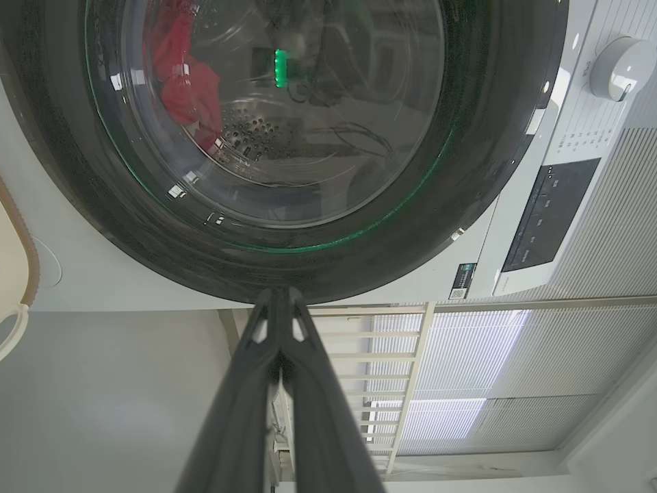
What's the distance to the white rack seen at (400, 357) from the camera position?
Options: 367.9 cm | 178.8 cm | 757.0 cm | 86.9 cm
178.8 cm
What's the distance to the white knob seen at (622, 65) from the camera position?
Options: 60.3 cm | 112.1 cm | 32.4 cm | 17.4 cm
32.4 cm
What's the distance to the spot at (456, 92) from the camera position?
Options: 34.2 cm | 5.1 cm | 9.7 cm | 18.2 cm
34.2 cm
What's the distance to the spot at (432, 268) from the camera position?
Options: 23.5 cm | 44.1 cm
44.1 cm
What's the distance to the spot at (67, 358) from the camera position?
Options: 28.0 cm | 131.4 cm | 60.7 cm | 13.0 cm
60.7 cm
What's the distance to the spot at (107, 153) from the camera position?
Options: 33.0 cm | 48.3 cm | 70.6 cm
33.0 cm
